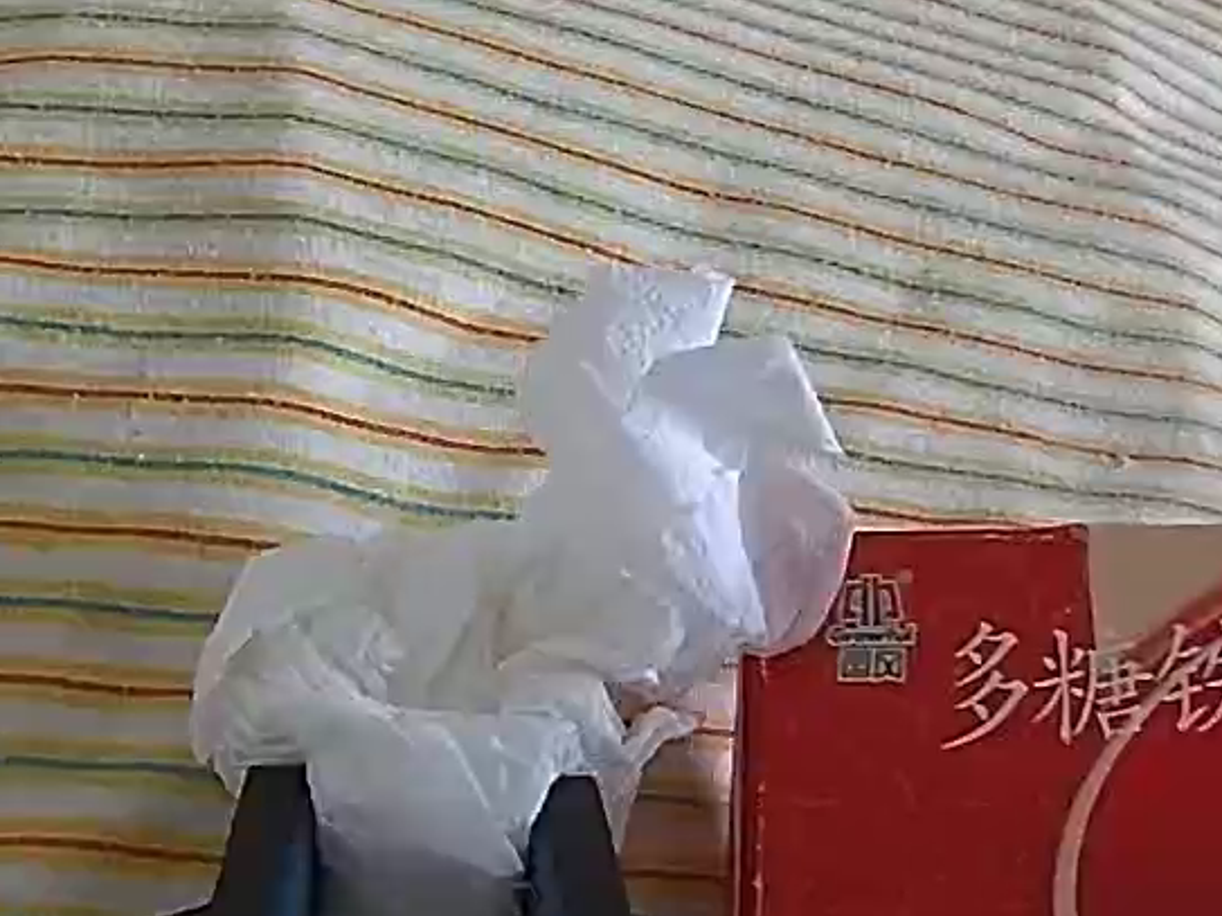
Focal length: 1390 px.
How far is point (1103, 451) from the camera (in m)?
0.20
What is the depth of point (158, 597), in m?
0.15
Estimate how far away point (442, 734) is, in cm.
11.0
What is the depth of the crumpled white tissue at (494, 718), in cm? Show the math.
Physical span ≈ 4.0 cm
Opposite edges: (273, 549), (627, 820)
Span in the image = √((627 - 273)² + (820 - 549)²) = 446 px
Depth = focal length × physical span / span in the image = 1390 × 4.0 / 446 = 12.5 cm
